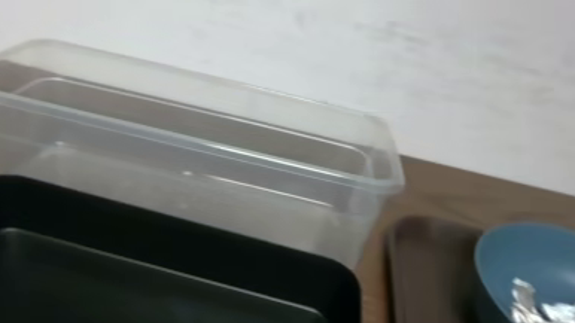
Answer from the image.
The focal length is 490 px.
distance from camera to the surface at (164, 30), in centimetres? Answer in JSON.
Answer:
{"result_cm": 58.6}
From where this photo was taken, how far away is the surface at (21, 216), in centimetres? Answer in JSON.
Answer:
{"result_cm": 33.7}
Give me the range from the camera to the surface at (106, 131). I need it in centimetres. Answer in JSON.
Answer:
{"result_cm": 31.5}
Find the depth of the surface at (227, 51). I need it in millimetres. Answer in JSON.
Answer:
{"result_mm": 591}
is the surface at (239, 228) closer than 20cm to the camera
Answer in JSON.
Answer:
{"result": false}
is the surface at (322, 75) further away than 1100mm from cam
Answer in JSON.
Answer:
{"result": false}
